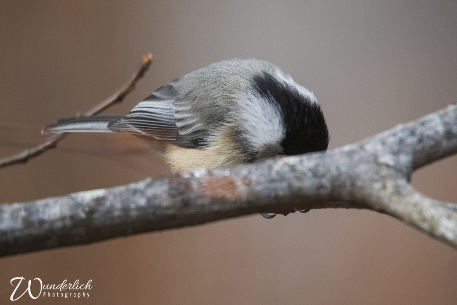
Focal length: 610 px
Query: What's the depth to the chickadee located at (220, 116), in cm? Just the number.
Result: 23.4
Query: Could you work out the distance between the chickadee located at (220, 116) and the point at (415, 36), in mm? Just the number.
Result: 169
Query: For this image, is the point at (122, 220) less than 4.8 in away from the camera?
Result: no
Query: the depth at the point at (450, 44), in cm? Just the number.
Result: 34.3
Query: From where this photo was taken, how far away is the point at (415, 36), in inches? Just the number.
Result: 13.8
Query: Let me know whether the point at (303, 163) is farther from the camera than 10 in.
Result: no
